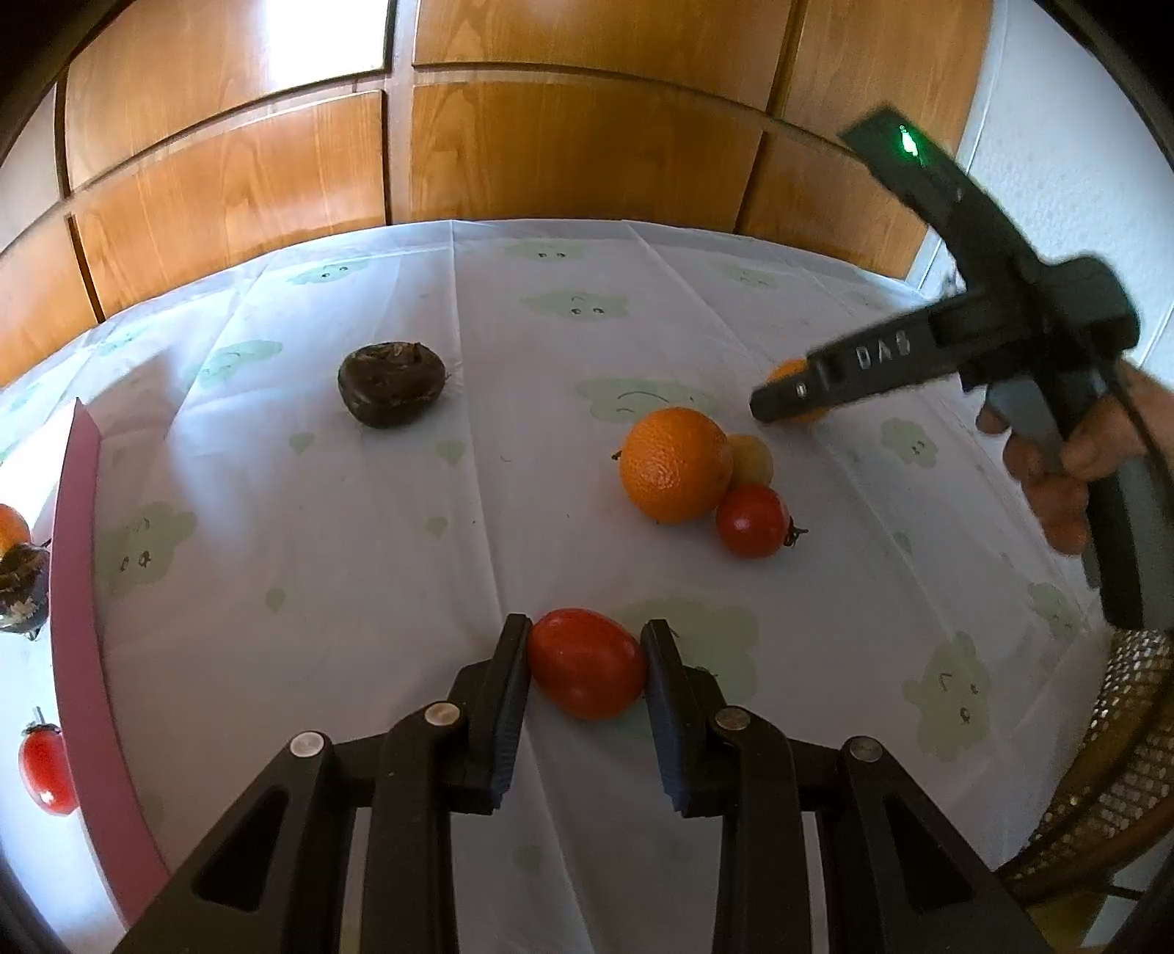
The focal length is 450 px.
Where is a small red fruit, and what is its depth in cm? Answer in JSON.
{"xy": [585, 660], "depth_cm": 9.9}
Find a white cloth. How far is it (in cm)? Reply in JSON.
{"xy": [323, 571], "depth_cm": 12.5}
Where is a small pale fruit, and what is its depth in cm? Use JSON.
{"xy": [752, 455], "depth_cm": 16.0}
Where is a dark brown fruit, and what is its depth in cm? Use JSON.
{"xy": [389, 382], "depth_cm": 15.6}
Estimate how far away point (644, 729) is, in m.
0.11
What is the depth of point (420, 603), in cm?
12.5
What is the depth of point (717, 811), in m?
0.06
